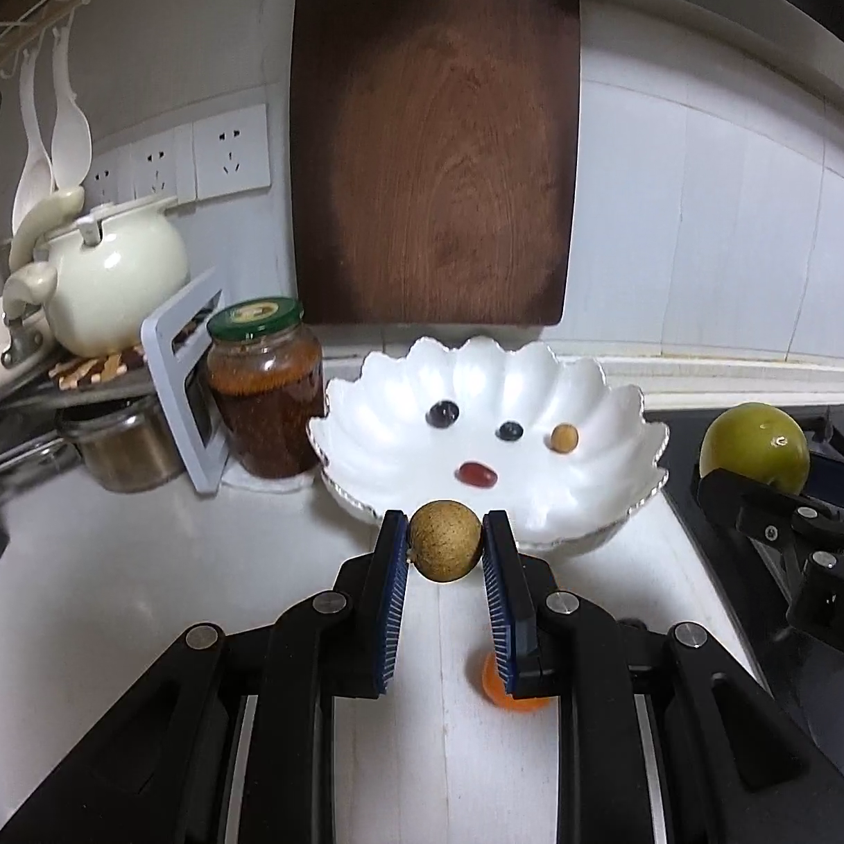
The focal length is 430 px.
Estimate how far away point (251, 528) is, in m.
0.317
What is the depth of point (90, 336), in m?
0.268
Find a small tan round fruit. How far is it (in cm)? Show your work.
Pixel: (443, 529)
Edges: (444, 500), (444, 582)
Size in pixels = 582 - 500 = 82 px
True size ~ 2.3 cm
Distance = focal length * true size / size in pixels = 430 * 2.3 / 82 = 12.1 cm
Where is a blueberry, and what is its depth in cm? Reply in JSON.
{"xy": [443, 413], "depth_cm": 41.1}
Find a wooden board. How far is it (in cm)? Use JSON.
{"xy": [435, 97], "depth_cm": 30.6}
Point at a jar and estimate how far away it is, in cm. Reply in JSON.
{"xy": [266, 357], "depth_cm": 30.9}
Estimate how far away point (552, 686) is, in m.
0.062
